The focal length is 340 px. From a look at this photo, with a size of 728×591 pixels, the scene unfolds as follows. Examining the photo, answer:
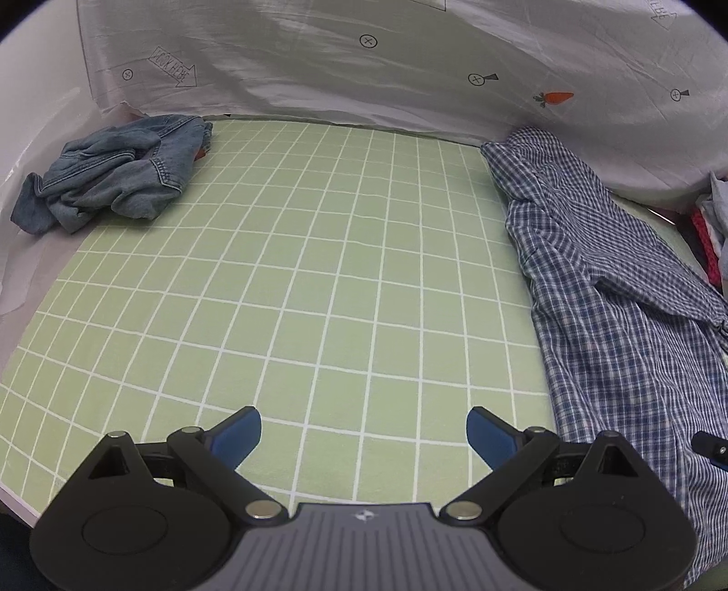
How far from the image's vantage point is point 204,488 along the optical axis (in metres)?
0.068

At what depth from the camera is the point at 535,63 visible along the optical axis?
0.359m

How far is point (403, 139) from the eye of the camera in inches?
19.79

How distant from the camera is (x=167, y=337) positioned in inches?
9.70

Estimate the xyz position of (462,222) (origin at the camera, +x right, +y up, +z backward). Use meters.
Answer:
(0.118, 0.126, -0.371)

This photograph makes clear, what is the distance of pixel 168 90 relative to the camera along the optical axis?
1.601 ft

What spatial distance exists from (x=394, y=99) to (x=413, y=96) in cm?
3.5

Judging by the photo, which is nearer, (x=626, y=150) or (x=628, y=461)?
(x=628, y=461)

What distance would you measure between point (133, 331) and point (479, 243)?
1.172 feet

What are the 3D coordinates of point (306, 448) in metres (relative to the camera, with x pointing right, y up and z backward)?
(-0.036, -0.077, -0.210)

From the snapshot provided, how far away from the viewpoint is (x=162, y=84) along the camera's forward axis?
0.476 meters

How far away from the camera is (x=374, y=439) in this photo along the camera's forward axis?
21.8 cm

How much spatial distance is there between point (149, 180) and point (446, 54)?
476mm

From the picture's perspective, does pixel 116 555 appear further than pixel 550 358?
No

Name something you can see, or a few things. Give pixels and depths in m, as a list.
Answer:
- white printed sheet (364, 59): 0.437 m
- crumpled denim garment (118, 177): 0.301 m

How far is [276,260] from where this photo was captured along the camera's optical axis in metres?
0.305

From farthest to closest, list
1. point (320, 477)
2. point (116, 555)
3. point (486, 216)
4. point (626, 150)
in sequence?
point (626, 150) → point (486, 216) → point (320, 477) → point (116, 555)

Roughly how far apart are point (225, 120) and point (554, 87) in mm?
597
